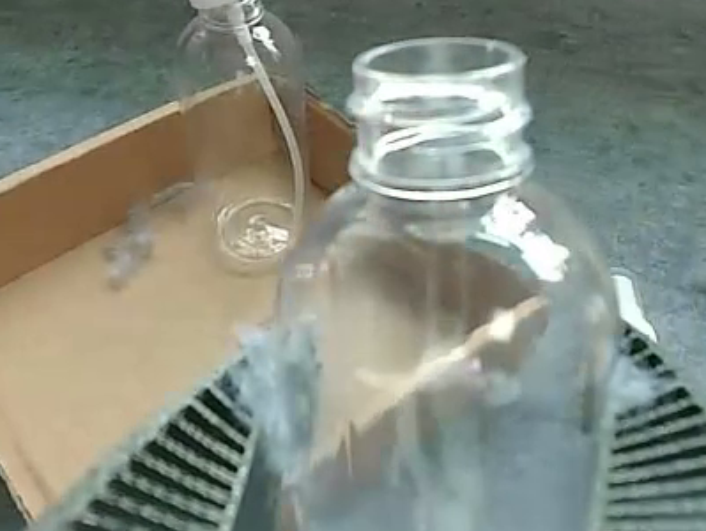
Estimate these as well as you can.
(1) From the camera, how far is the point at column 245, row 269, in inches? No need to be exact.
Solution: 12 in, roughly.
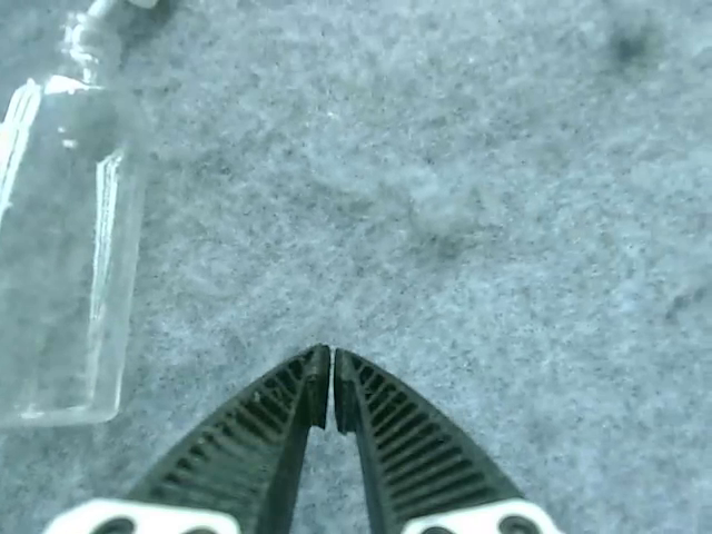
(2) From the camera, how far is the point at column 444, row 255, in inches? No need to be exact.
Solution: 6 in, roughly.
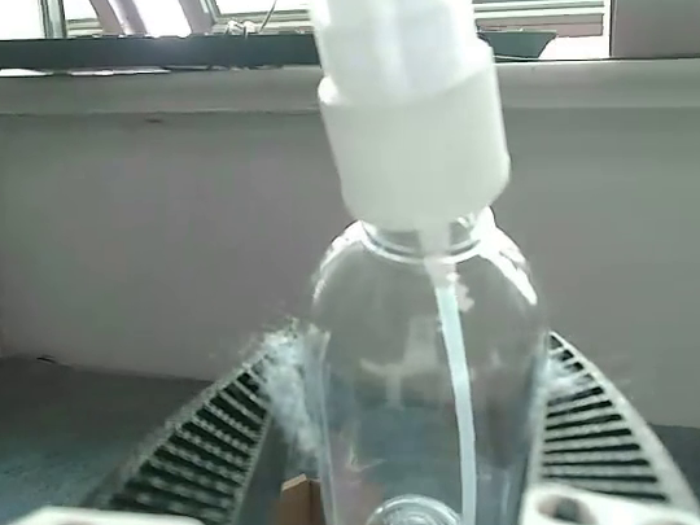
(3) From the camera, how far is the point at column 5, row 279, in inches? No need to be exact.
Solution: 23 in, roughly.
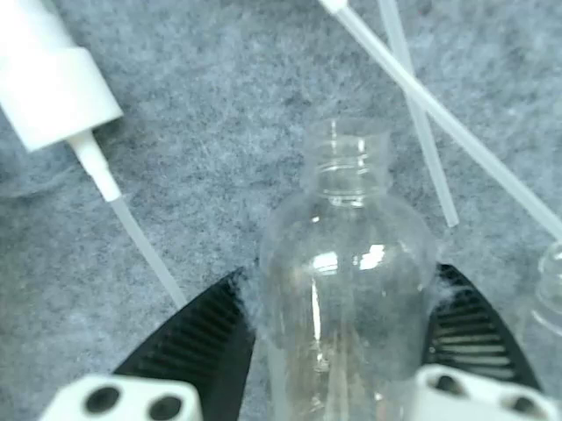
(4) From the camera, how far is the point at column 25, row 174, in inches? No need to be exact.
Solution: 4 in, roughly.
